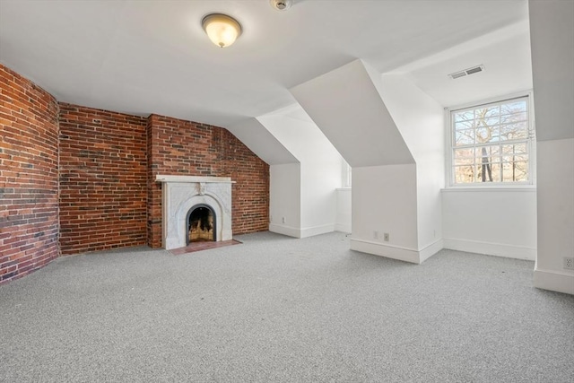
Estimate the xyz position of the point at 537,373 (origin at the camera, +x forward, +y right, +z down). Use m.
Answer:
(1.44, 1.44, 1.05)

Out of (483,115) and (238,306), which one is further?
(483,115)

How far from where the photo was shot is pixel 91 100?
12.4ft

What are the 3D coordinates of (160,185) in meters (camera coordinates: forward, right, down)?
(4.48, -2.27, -0.11)

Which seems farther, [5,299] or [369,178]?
[369,178]

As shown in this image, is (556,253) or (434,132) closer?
(556,253)

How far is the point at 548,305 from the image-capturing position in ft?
7.33

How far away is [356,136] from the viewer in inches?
141

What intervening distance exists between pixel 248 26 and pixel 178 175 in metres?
3.26

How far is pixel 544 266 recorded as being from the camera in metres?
2.61

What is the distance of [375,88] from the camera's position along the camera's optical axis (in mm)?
2848

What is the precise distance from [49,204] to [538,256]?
6093mm

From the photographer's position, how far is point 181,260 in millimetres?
3666

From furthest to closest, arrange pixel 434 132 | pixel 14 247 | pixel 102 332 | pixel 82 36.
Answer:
pixel 434 132, pixel 14 247, pixel 82 36, pixel 102 332

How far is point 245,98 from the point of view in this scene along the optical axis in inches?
147

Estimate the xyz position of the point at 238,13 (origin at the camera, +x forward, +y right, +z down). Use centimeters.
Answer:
(192, -38, -137)

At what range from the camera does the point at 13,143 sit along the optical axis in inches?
112

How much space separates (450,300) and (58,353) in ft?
10.2

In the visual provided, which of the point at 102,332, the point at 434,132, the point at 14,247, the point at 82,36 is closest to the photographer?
the point at 102,332

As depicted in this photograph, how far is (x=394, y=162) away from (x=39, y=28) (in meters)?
4.08

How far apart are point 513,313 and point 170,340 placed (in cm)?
274

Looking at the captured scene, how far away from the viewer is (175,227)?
4.42 meters

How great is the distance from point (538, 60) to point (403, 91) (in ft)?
4.59
